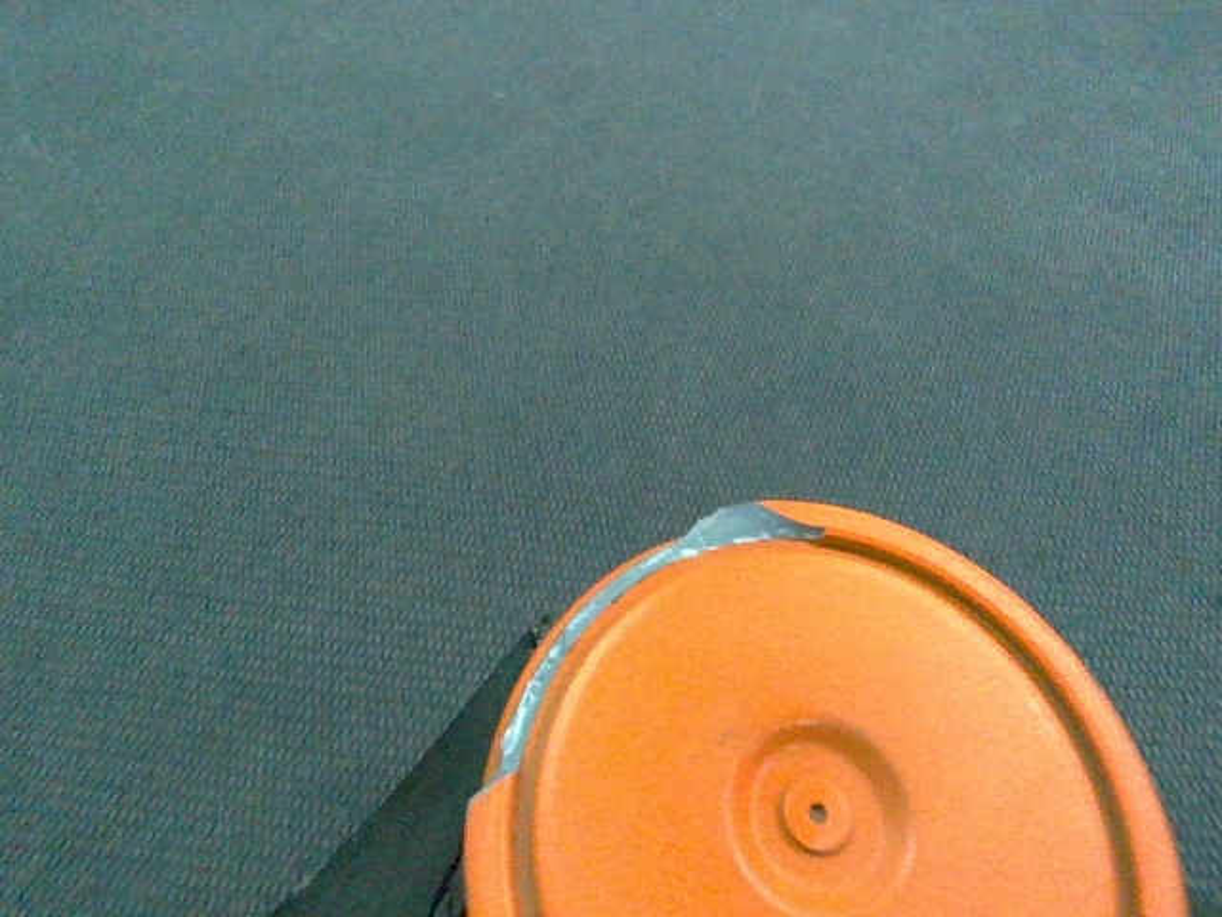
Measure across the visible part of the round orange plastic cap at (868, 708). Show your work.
Physical span ≈ 5.0 cm
Opposite edges: (505, 708), (1114, 708)
Apparent span = 1114 − 505 = 609 px
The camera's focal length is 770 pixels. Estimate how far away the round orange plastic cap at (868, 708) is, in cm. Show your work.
Depth = focal length × physical span ÷ apparent span = 770 × 5.0 ÷ 609 = 6.3 cm
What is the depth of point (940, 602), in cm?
6.5
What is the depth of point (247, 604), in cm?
14.0
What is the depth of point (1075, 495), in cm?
15.7
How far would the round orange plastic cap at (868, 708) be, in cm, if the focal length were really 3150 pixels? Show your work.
Depth = focal length × physical span ÷ apparent span = 3150 × 5.0 ÷ 609 = 25.9 cm
